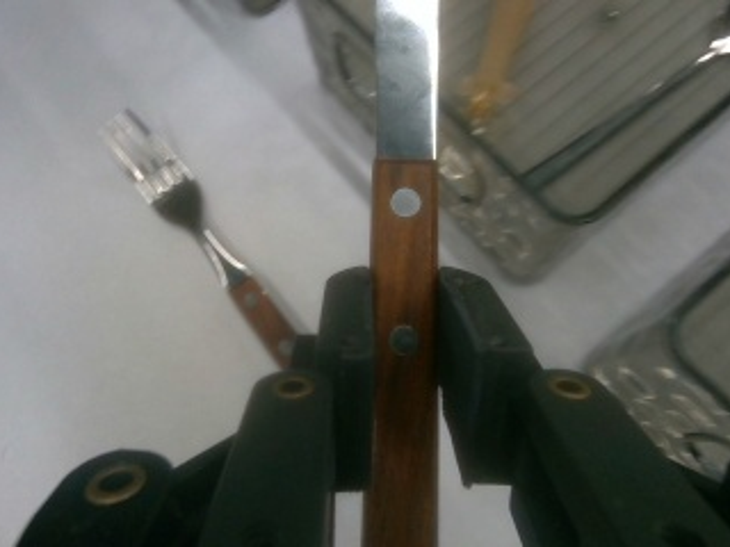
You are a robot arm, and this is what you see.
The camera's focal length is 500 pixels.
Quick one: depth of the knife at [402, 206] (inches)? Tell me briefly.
In camera coordinates, the knife at [402, 206] has a depth of 3.4 in.
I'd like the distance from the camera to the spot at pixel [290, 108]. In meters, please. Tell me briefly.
In this image, the depth of the spot at pixel [290, 108] is roughly 0.252 m.
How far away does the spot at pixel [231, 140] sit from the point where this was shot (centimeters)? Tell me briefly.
Looking through the camera, the spot at pixel [231, 140] is about 25.0 cm away.
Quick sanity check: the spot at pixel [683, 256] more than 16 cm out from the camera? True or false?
True
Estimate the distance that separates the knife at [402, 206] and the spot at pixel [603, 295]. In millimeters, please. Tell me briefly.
From the knife at [402, 206] to the spot at pixel [603, 295] it is 158 mm.
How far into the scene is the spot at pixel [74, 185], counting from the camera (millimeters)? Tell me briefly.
Measured from the camera, the spot at pixel [74, 185] is 252 mm away.
